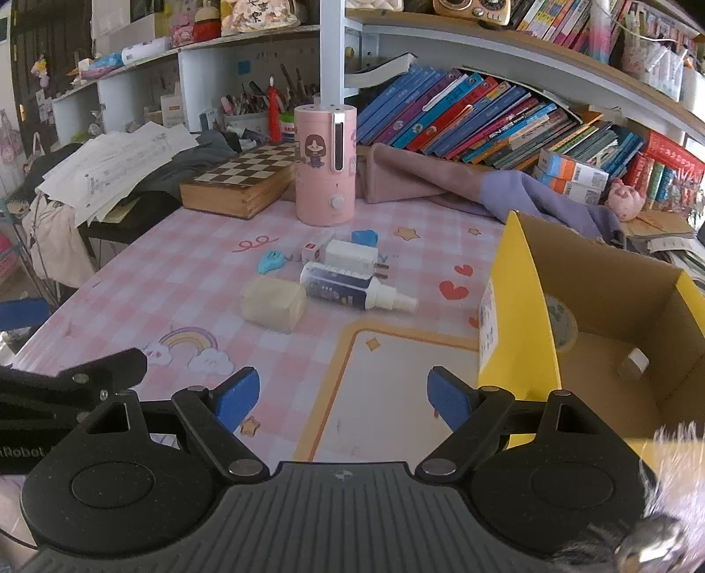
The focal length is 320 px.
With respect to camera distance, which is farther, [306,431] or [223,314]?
[223,314]

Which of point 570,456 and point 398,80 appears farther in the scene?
point 398,80

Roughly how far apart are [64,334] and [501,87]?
0.817m

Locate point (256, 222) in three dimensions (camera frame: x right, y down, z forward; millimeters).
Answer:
(-127, -107, 478)

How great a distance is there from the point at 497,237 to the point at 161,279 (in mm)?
482

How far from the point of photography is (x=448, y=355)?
292 millimetres

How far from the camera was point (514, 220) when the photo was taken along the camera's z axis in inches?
9.93

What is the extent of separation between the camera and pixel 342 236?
0.447 meters

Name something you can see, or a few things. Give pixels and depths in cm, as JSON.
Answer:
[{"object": "spray bottle", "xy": [348, 291], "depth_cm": 32.3}, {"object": "beige roll", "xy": [273, 304], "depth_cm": 30.4}, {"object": "yellow box", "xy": [520, 308], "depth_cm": 20.3}]

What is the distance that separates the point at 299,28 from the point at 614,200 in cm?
71.2

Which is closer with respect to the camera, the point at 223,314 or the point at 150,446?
the point at 150,446

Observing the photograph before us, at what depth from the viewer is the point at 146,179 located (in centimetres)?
51.1

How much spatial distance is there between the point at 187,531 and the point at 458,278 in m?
0.387

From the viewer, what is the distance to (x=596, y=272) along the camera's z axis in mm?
256

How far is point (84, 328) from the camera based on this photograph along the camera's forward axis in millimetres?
301

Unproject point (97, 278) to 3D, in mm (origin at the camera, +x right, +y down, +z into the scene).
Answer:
(-344, -21, 373)

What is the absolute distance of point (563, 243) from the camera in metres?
0.256

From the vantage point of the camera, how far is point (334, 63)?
491mm
